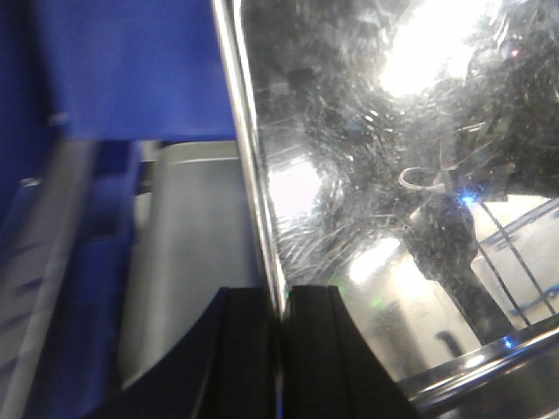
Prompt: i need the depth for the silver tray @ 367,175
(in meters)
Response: Roughly 0.166 meters.

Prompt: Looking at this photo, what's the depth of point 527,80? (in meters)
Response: Roughly 0.176 meters.

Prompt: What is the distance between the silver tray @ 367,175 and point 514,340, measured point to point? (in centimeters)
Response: Around 12.7 centimeters, point to point.

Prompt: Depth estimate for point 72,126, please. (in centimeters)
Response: I'd say 32.3 centimeters.

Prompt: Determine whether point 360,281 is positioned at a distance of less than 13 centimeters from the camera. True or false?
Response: false

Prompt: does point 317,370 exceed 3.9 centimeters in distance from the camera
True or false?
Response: true

